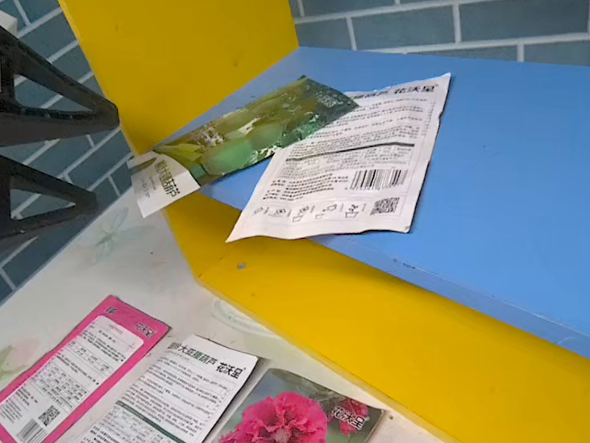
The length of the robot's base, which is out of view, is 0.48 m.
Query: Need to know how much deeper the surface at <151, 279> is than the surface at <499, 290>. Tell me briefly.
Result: The gap is 35.8 cm.
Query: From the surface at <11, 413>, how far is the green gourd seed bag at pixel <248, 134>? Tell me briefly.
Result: Around 33.6 cm.
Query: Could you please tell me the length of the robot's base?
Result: 0.48 m
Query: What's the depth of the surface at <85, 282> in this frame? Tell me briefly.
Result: The camera is 64.8 cm from the surface at <85, 282>.
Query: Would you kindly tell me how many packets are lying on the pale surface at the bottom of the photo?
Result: There are three packets on the pale surface.
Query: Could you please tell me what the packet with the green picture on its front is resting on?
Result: On the blue shelf.
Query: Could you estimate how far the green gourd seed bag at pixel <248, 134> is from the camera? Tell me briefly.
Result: Close to 45.1 cm.
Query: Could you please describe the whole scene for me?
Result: Several flat printed packets are spread over a blue shelf with yellow supports and the pale, faintly patterned surface below it. Blue-grey tiles cover the wall behind, and part of a dark gripper is visible at the left edge.
